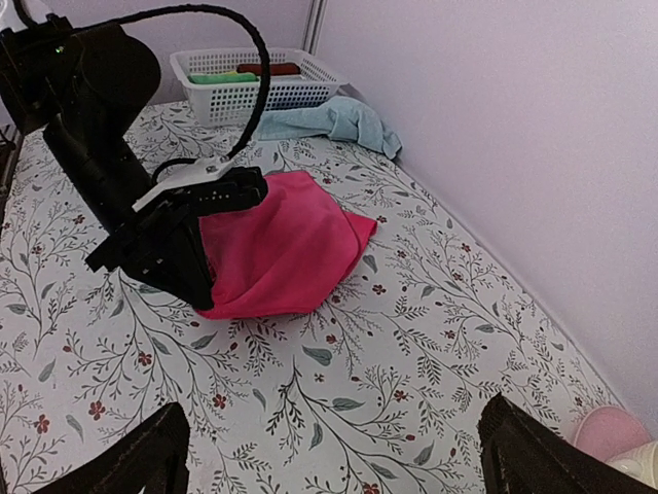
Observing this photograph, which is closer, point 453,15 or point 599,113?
point 599,113

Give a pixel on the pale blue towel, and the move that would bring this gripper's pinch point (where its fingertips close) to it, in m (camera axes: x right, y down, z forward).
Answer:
(334,118), offset (0.006, -0.291, 0.545)

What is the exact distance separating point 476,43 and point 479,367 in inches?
19.51

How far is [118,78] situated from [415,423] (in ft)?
1.274

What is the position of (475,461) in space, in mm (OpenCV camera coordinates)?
(150, 225, 294)

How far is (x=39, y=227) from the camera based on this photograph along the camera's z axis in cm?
37.4

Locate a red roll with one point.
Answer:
(284, 69)

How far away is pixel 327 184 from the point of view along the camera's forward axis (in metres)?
0.577

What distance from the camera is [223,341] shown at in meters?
0.342

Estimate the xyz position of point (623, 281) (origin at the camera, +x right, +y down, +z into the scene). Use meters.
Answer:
(0.414, 0.052, 0.374)

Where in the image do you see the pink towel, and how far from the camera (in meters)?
(280, 245), 0.377 meters

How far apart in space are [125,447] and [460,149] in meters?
0.619

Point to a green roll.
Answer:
(221,77)

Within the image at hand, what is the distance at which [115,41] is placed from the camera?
17.6 cm

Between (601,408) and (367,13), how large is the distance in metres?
0.836

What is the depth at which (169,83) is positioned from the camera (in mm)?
721

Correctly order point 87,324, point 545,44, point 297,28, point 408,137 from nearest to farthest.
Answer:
point 87,324, point 545,44, point 408,137, point 297,28

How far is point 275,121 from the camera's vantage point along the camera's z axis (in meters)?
0.641

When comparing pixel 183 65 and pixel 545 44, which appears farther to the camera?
pixel 183 65

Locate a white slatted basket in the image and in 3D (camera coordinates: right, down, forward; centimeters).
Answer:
(222, 101), at (-20.0, -26.4, 58.9)

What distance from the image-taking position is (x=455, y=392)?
0.352 meters

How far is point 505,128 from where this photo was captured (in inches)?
19.22
